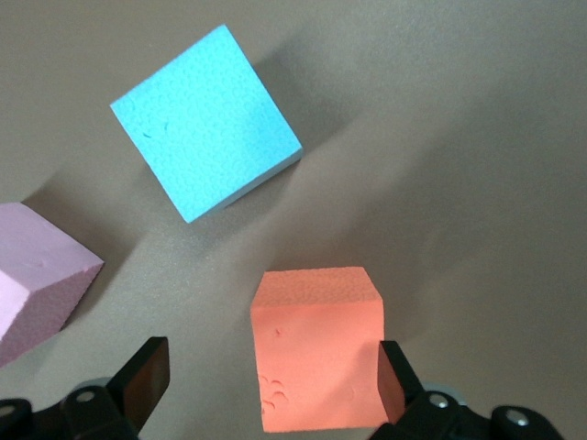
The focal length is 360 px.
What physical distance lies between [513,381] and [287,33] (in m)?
0.25

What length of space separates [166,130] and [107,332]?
0.489 ft

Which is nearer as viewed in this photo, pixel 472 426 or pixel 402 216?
pixel 472 426

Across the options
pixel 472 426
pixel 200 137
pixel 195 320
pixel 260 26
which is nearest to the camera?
pixel 472 426

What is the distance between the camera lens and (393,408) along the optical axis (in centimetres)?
12.5

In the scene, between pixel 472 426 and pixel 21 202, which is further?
pixel 21 202

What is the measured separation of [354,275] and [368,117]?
9.0cm

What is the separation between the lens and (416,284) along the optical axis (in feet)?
0.70

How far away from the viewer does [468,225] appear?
0.21 metres

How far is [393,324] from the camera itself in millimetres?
218

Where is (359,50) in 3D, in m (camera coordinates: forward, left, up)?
(0.199, -0.036, 0.097)

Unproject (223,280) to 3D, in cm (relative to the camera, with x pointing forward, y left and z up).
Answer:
(21.8, 4.5, -3.5)

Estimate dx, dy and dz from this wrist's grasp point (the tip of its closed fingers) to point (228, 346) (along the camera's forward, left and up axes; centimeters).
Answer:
(5.9, 3.2, -1.5)

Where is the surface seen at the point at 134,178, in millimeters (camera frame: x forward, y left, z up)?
(212, 97, 27)

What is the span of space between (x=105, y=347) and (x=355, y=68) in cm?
23.1

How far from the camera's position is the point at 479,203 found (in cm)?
20.7

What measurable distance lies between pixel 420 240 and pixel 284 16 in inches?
5.91

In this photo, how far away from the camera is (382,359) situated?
14.2cm

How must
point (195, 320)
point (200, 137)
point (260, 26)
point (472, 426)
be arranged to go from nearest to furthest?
point (472, 426) → point (200, 137) → point (260, 26) → point (195, 320)

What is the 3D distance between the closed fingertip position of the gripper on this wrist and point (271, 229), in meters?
0.08

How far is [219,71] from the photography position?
143mm

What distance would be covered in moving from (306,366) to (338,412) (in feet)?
0.09

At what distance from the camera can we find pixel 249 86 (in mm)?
144

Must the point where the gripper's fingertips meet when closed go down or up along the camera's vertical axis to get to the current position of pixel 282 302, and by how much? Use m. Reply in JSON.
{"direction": "up", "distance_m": 0.027}

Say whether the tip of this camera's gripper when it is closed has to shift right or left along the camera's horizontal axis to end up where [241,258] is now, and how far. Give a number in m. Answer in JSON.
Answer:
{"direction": "left", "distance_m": 0.023}

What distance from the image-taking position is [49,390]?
0.23m

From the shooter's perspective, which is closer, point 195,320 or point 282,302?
point 282,302
